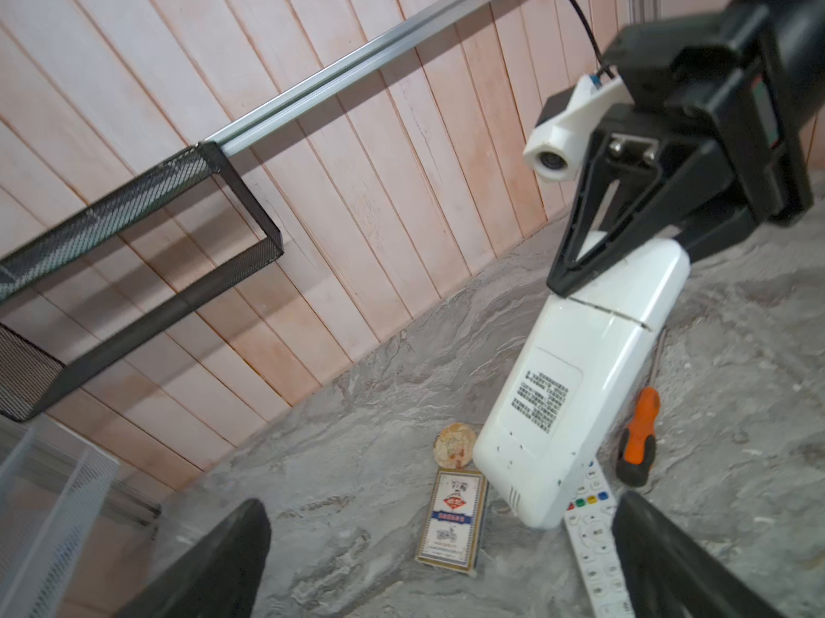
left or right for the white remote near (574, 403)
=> Pretty sure it's right.
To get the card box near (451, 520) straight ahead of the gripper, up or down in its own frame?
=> The gripper should go down.
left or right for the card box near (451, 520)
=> Pretty sure it's right.
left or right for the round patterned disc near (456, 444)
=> Pretty sure it's right.
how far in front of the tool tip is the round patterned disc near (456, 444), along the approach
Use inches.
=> It's 10in.
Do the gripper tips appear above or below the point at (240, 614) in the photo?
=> In the photo, the gripper tips are above the point at (240, 614).
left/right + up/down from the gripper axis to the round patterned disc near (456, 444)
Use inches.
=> Move the gripper 1in right and 10in down.
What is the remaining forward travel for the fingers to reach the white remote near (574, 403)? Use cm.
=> The white remote near (574, 403): 6cm.
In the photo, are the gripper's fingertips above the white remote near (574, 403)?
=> No.
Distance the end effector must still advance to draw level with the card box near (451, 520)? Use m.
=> Estimated 0.17m.
